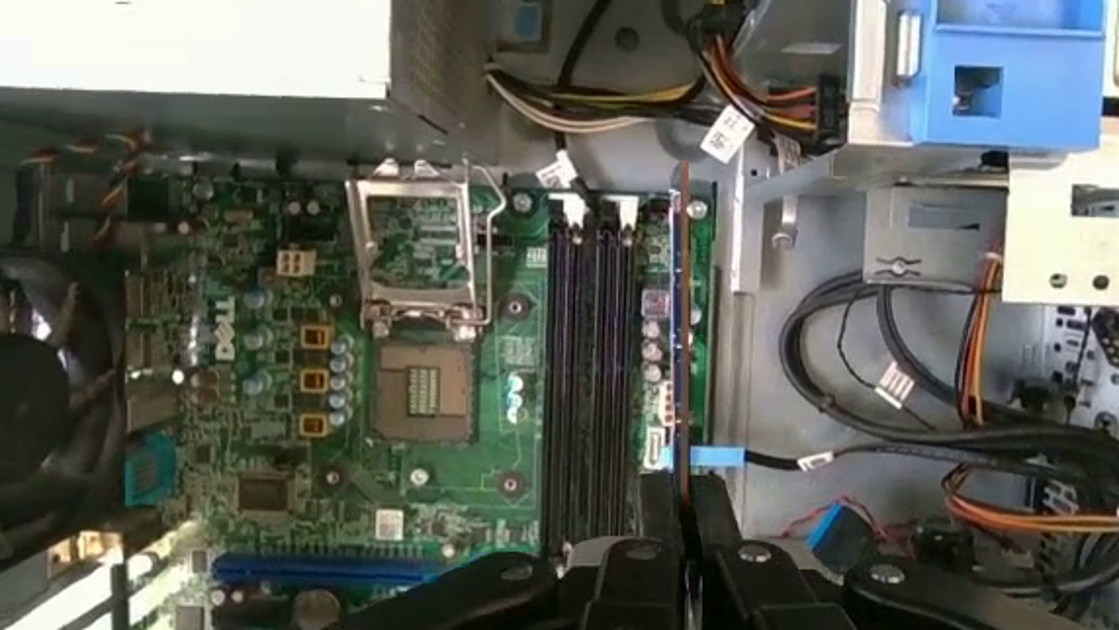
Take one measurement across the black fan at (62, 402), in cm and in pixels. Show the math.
True size ≈ 8.9 cm
Edge pixels: (62, 259), (62, 537)
Size in the image = 537 - 259 = 278 px
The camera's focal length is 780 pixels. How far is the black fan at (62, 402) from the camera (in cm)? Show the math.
Depth = focal length × true size / size in the image = 780 × 8.9 / 278 = 25.0 cm
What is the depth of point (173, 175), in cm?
31.6
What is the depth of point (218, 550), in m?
0.33
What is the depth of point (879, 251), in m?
0.28
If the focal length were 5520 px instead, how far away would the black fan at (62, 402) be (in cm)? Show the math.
Depth = focal length × true size / size in the image = 5520 × 8.9 / 278 = 176.7 cm
